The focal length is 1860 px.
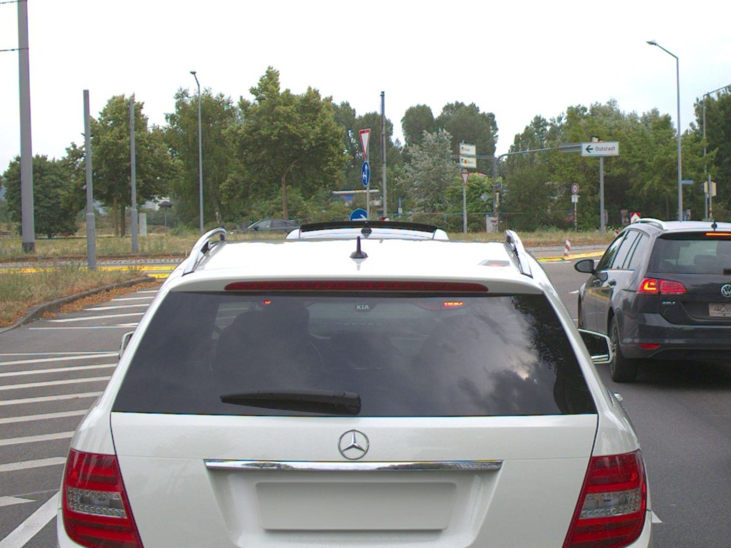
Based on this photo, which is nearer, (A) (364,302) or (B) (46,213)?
(A) (364,302)

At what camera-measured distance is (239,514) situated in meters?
4.84

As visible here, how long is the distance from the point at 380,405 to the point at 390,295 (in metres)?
0.38

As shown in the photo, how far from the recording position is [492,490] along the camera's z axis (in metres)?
4.83

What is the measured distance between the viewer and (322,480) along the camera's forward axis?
484cm

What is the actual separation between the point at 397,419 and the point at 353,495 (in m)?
0.23

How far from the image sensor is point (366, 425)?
4.87 m

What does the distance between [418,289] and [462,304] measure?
0.43 ft

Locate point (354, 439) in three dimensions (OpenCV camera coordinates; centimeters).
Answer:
(-3, 43, 486)

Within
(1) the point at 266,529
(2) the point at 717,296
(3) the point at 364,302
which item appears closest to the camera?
(1) the point at 266,529

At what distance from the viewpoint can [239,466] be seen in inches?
190

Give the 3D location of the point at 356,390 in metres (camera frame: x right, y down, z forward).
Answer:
(-0.02, 0.30, 4.86)

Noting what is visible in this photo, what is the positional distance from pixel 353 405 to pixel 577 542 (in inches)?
26.9

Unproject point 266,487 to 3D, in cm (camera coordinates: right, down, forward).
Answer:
(-26, 55, 482)

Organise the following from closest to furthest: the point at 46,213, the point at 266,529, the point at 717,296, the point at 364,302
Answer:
the point at 266,529
the point at 364,302
the point at 717,296
the point at 46,213

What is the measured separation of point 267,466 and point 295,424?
0.44 feet

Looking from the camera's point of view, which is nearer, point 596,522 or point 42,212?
point 596,522

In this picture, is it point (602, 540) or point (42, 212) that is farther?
point (42, 212)

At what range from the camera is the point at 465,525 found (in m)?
4.82

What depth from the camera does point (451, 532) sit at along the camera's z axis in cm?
482

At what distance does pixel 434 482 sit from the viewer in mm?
4806

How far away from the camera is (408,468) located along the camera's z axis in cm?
479

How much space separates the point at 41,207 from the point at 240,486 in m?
47.1
